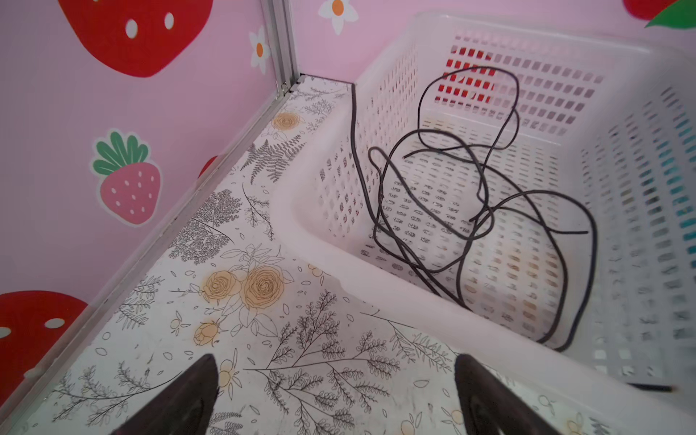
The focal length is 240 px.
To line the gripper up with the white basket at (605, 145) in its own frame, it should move 28.6 centimetres to the right and 4.6 centimetres up.
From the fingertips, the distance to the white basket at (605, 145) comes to 35.3 centimetres.
